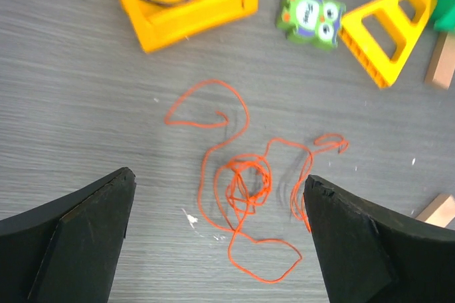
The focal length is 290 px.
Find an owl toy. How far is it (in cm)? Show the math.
Position in the image: (309, 19)
Edges: (281, 11), (341, 24)
Span in pixels = √((341 - 281)² + (24 - 11)²) = 61 px
True span ≈ 6.9 cm
Distance = focal length × true span / span in pixels = 290 × 6.9 / 61 = 32.8 cm
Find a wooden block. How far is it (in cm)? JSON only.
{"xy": [446, 54], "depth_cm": 34.7}
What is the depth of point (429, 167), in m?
0.355
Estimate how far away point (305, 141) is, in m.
0.322
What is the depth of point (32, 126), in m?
0.268
